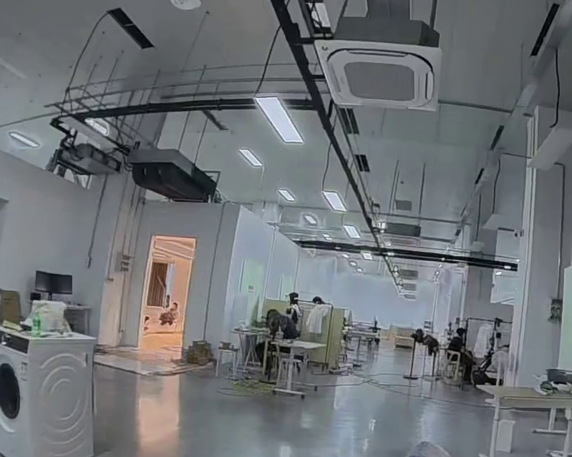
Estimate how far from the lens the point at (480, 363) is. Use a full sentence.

The camera sees the point at (480, 363) at a depth of 673 cm.

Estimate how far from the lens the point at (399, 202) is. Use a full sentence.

The camera sees the point at (399, 202) at a depth of 863 cm.

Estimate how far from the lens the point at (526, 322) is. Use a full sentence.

The camera sees the point at (526, 322) at a depth of 532 cm.

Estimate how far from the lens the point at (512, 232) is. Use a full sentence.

The camera sees the point at (512, 232) at a depth of 734 cm.

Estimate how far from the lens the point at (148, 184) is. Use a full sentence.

The camera sees the point at (148, 184) at a depth of 771 cm.

